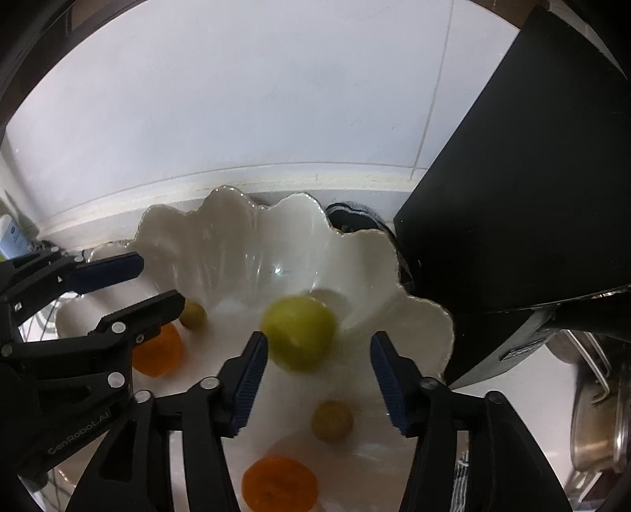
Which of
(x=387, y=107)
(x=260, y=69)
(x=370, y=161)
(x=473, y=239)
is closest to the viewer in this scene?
(x=473, y=239)

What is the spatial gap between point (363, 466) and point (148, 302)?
15.4 cm

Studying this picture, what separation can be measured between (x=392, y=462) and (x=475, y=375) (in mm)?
79

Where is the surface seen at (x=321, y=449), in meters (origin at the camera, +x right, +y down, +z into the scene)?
(0.001, 0.116, 0.128)

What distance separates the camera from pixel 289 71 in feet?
0.435

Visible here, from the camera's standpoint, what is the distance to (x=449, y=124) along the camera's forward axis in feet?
0.553

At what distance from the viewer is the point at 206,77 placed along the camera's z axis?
0.125m

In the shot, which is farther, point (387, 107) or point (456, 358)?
point (387, 107)

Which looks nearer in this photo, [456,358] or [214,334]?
[456,358]

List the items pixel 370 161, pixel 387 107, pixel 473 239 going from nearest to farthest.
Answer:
1. pixel 473 239
2. pixel 387 107
3. pixel 370 161

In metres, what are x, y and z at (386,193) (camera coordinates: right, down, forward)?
(0.064, -0.075, 0.219)

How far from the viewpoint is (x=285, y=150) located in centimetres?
19.5

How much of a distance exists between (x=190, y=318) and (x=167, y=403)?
0.353 ft

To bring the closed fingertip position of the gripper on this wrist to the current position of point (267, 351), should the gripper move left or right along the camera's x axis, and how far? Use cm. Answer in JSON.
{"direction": "left", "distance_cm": 2.7}

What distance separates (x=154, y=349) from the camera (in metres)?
0.129

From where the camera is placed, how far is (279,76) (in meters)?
0.136

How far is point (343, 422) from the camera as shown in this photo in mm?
125

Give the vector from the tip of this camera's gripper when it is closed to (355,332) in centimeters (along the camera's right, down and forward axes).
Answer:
(2.3, 0.4, 2.7)

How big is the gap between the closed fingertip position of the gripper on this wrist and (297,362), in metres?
0.024

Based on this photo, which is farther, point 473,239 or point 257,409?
point 257,409

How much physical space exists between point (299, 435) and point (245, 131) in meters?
0.235

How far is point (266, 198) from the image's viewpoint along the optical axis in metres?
0.214

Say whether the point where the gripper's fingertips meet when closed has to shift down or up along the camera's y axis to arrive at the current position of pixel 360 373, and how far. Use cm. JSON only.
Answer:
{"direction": "down", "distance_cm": 3.0}

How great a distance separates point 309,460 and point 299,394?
0.049 m

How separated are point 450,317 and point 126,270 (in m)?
0.196

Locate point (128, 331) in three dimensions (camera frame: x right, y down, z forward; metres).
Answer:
(-0.085, 0.027, 0.081)

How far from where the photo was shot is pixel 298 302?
146 millimetres
